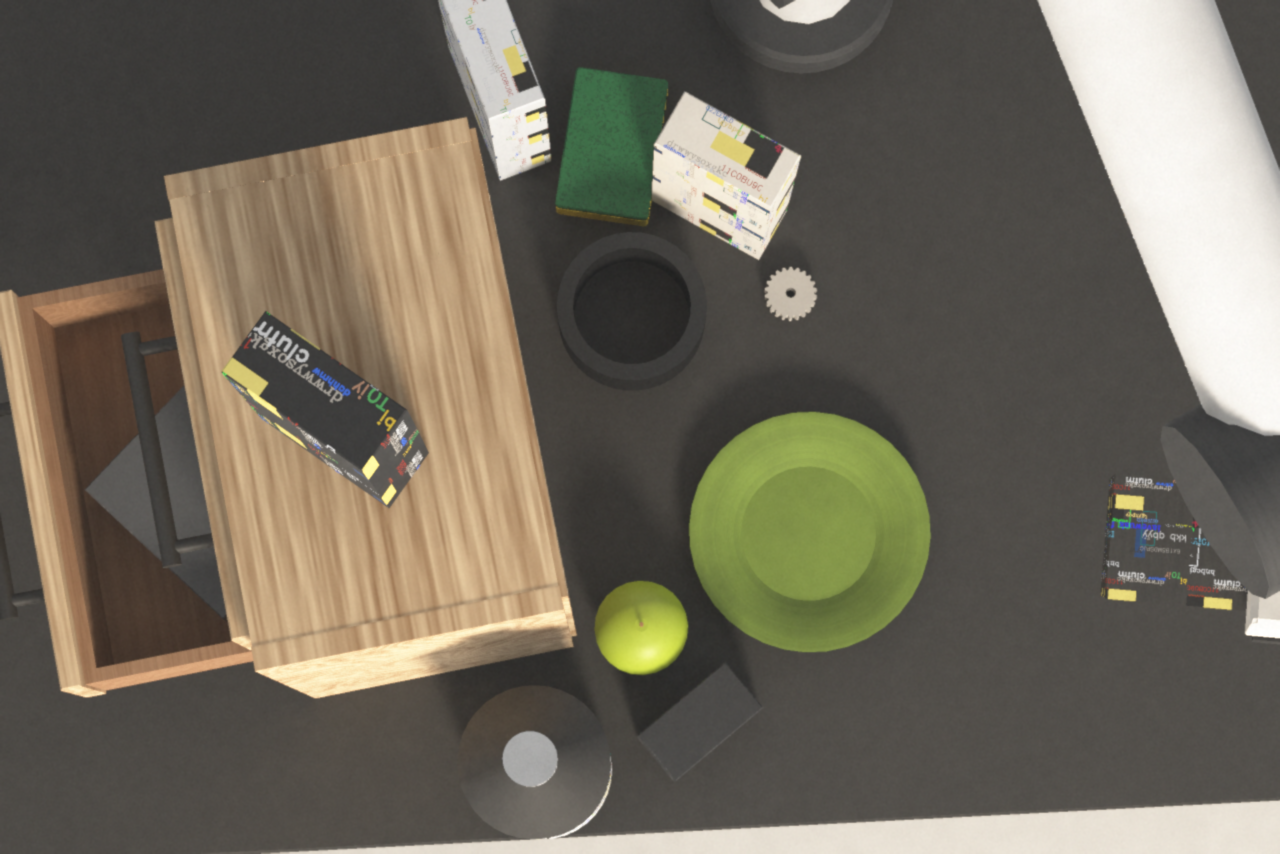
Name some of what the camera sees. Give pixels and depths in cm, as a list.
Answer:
- plate (809, 532): 205.2 cm

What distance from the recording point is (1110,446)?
6.772 feet

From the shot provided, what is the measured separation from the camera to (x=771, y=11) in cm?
206.4

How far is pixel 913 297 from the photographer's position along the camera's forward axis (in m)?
2.08

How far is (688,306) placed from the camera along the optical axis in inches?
81.41

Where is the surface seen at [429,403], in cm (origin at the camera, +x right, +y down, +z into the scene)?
(-11.6, -1.3, 172.5)

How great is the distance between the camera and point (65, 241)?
81.80 inches

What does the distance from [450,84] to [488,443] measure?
0.44 metres

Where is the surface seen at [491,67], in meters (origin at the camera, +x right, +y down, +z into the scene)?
(-0.090, -0.219, 1.912)

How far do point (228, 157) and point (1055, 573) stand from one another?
24.04 inches

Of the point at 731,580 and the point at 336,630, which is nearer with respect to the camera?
the point at 336,630

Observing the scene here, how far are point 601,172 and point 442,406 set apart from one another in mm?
378

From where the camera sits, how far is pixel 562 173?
2.06 meters

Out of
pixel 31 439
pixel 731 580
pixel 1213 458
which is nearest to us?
pixel 1213 458

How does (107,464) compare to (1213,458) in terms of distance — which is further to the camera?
(107,464)

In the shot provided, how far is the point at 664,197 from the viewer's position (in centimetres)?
205.1

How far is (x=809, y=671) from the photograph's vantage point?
2.04m

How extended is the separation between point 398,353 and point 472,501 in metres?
0.09
